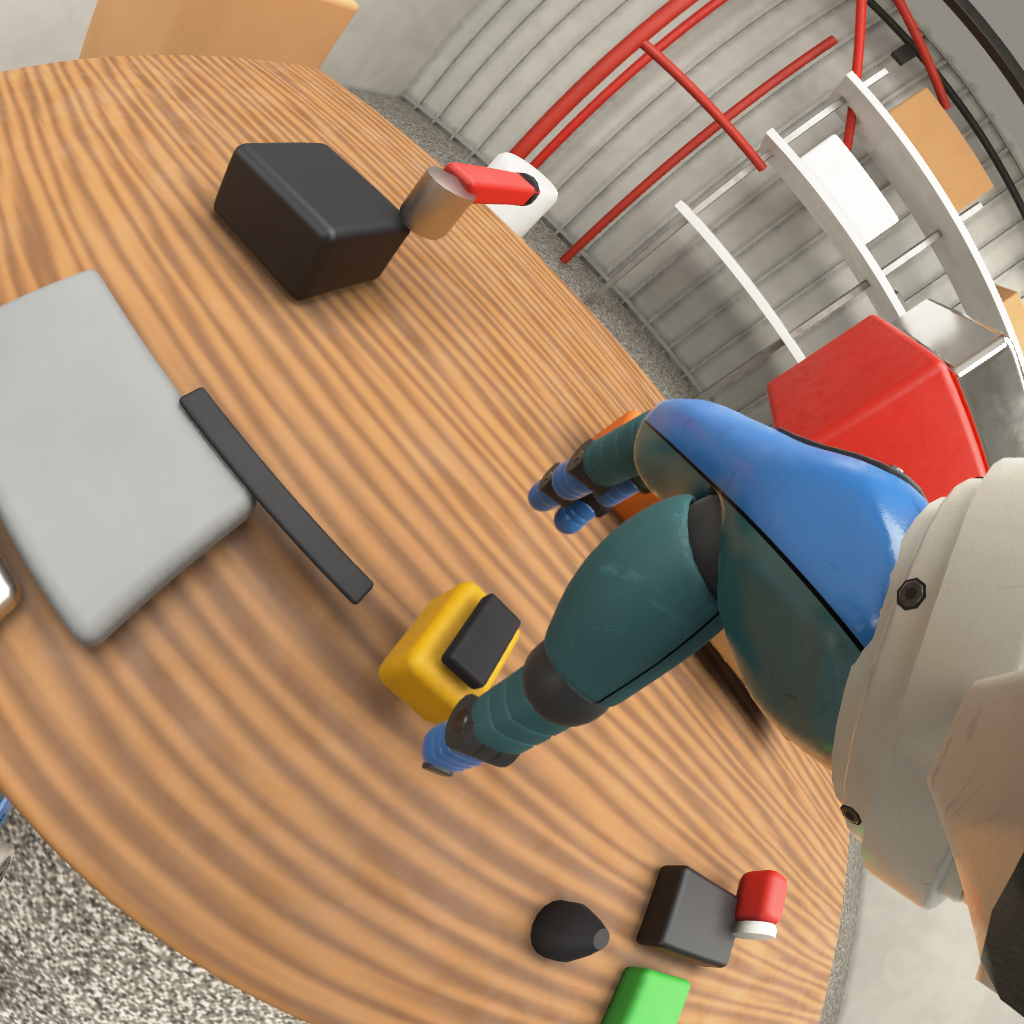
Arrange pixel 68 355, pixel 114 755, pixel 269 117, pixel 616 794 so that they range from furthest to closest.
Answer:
pixel 269 117, pixel 616 794, pixel 68 355, pixel 114 755

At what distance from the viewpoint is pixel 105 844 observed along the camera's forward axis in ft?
0.307

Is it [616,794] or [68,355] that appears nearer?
[68,355]

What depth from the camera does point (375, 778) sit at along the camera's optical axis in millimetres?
177

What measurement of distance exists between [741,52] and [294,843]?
152.24 inches

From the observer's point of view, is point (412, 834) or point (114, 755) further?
point (412, 834)

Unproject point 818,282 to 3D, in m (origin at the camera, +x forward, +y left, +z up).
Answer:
(2.478, -2.061, 1.544)

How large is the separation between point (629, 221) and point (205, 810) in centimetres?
358.4

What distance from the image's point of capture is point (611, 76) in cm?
223.9

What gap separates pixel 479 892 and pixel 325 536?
0.181 meters

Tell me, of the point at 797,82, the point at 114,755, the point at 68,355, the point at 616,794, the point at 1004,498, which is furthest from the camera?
the point at 797,82

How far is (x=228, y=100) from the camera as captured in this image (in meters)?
0.312

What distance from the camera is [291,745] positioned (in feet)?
0.530

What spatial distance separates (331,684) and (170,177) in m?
0.377

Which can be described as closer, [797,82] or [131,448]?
[131,448]

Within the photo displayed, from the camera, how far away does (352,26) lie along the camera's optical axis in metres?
1.763

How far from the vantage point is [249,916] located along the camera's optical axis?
113mm

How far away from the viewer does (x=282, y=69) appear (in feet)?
1.374

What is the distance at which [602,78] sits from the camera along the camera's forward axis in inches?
61.18

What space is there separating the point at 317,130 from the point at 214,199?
242 millimetres

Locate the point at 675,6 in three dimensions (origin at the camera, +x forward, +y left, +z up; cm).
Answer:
(117.2, -73.8, 228.3)

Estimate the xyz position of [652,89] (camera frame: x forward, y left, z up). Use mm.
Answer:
(2202, -943, 2835)

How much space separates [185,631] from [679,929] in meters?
0.316
